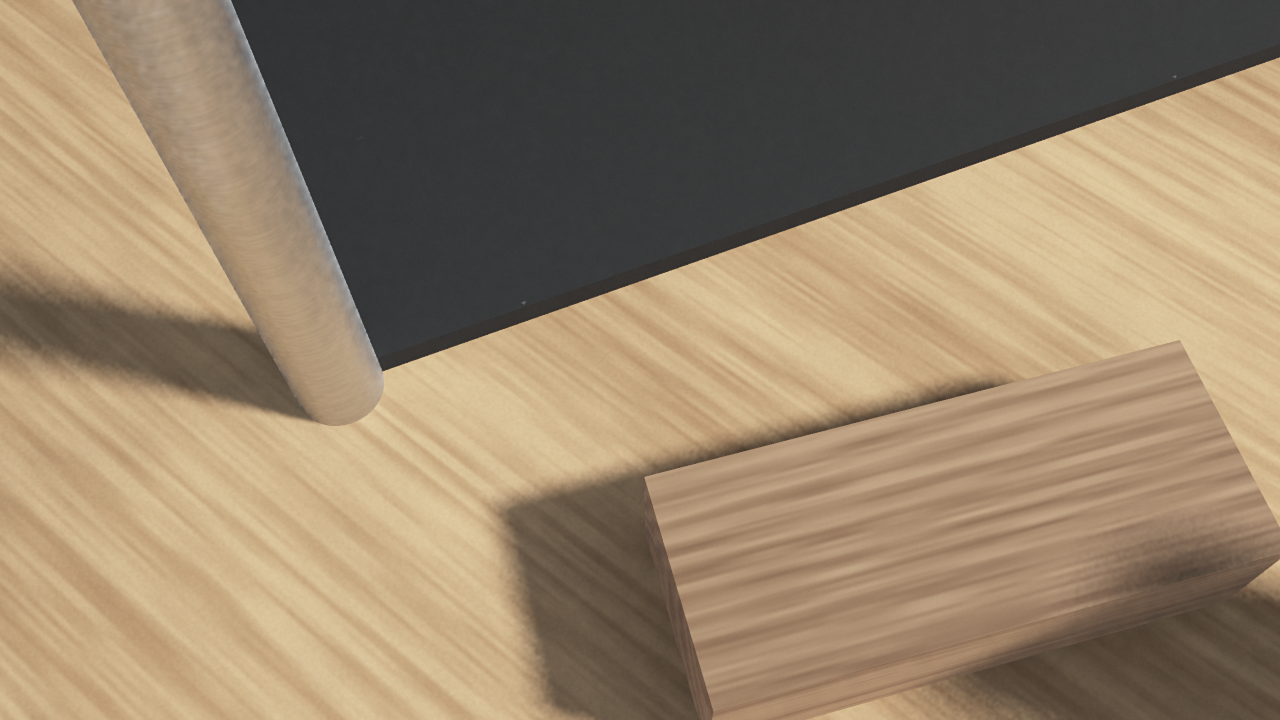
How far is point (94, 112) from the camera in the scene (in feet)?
0.925

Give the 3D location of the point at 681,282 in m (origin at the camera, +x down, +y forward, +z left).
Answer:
(-0.016, 0.260, -0.008)

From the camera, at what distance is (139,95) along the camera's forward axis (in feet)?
0.528

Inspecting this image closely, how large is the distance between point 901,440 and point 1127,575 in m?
0.041

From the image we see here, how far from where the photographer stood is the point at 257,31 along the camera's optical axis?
285 millimetres

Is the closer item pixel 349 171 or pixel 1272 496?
pixel 1272 496

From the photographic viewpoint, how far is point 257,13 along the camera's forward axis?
287 mm

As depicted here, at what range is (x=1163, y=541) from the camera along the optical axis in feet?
0.673

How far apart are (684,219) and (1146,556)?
0.109m

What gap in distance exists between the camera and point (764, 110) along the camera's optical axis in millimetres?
273

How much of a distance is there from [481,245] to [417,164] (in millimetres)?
25

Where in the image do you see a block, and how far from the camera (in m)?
(953,537), 0.206 m

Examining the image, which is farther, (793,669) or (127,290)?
(127,290)

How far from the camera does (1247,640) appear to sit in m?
0.225

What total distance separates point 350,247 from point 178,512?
0.200 ft

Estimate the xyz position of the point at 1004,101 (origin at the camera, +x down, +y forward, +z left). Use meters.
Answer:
(-0.055, 0.274, -0.077)

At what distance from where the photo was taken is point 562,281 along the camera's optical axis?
254 millimetres

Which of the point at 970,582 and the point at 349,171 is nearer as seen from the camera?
the point at 970,582
